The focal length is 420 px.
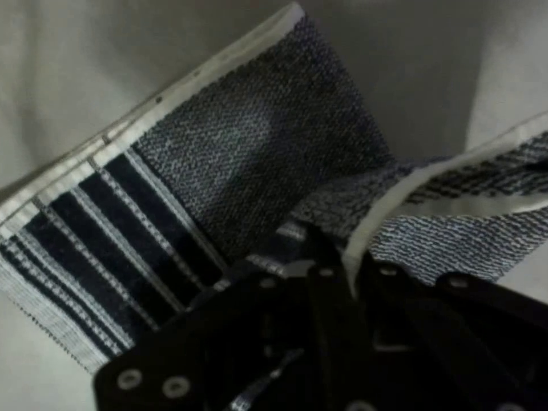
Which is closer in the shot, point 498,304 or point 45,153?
point 498,304

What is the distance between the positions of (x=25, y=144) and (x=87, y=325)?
113 millimetres

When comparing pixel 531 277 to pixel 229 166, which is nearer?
pixel 229 166

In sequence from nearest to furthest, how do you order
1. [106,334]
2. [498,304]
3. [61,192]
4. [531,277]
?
1. [498,304]
2. [61,192]
3. [106,334]
4. [531,277]

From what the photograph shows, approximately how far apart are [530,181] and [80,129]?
226mm

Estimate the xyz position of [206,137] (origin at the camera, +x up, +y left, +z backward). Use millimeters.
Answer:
(39, 39, -240)

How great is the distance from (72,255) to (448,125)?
0.265 metres

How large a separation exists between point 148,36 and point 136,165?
75 millimetres

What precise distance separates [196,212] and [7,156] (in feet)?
0.363

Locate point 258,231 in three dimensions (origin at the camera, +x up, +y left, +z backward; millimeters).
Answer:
(-16, 10, -258)

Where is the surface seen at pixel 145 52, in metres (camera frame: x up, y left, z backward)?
(0.089, 0.075, -0.241)

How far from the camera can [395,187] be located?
15.2cm

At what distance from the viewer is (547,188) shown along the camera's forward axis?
15.7 centimetres

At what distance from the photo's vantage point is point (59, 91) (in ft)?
0.765

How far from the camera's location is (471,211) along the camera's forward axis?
16.3 cm

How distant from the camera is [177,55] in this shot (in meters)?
0.246

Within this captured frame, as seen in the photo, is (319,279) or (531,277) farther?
(531,277)

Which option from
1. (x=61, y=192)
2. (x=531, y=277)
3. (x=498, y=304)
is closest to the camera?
(x=498, y=304)

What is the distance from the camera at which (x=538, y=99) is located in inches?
12.53

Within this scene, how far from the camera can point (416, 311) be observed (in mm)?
101

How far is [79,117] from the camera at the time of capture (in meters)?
0.239

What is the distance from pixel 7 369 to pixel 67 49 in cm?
20.2

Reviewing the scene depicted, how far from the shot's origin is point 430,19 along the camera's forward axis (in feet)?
0.924
